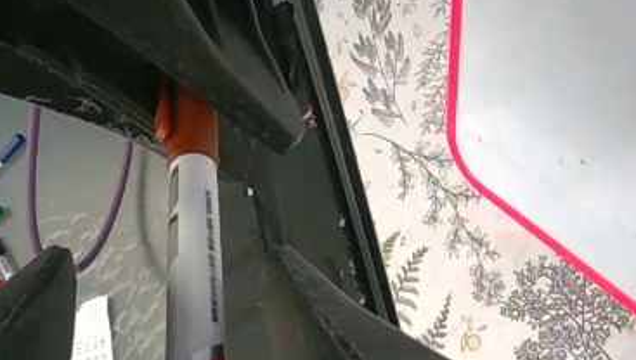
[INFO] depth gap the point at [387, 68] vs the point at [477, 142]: 3.8 inches.
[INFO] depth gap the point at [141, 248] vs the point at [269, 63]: 15.2 inches.
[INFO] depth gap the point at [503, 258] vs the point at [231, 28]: 8.8 inches.
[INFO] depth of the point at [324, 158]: 19.1 inches.
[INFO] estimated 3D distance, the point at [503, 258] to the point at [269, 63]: 9.7 inches.
